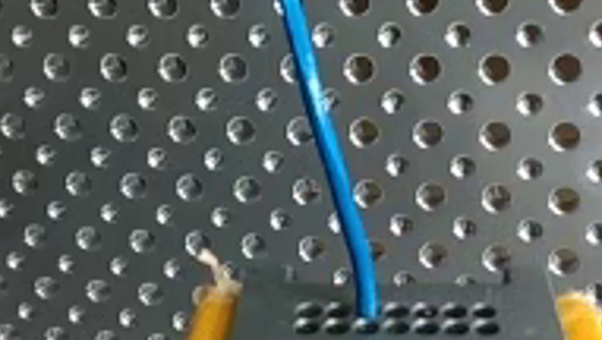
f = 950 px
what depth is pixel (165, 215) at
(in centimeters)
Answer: 32.1 centimeters
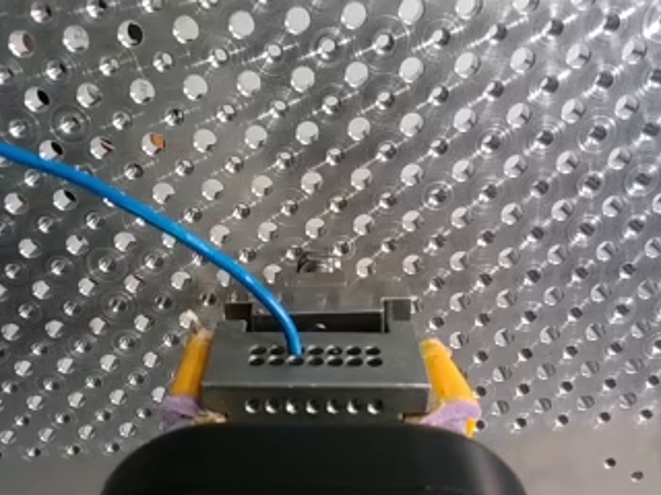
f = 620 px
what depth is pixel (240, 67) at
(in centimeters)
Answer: 22.9 centimeters
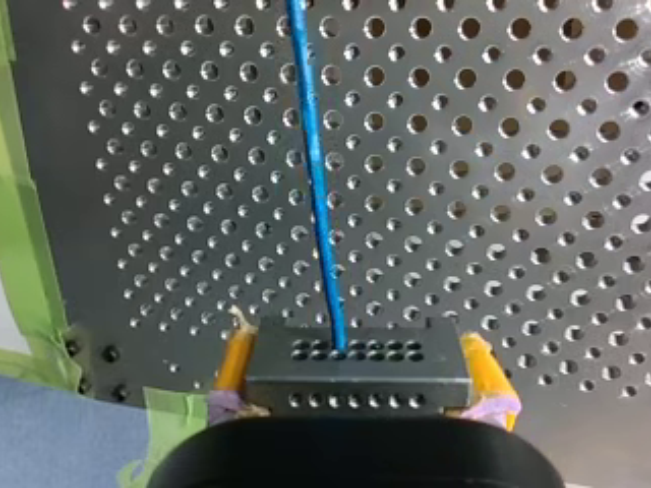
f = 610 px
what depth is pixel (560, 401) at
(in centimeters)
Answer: 31.2 centimeters
